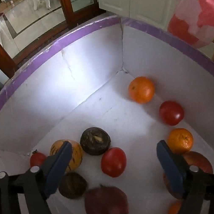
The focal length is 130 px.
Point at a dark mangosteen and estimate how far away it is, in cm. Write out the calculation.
Location: (95, 141)
Edges: (84, 130), (105, 151)
Span in the image = sqrt((105 - 84)**2 + (151 - 130)**2) = 30 px
Actual span ~ 3.9 cm
Distance from the camera = focal length * actual span / span in the image = 130 * 3.9 / 30 = 16.9 cm
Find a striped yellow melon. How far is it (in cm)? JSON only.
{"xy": [75, 151], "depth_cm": 14.7}
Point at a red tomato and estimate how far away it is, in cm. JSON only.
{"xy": [113, 161], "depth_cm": 14.9}
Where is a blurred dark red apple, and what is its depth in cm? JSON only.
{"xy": [107, 207], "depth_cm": 11.0}
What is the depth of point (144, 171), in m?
0.16
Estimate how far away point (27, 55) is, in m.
0.92
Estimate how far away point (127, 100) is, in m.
0.20
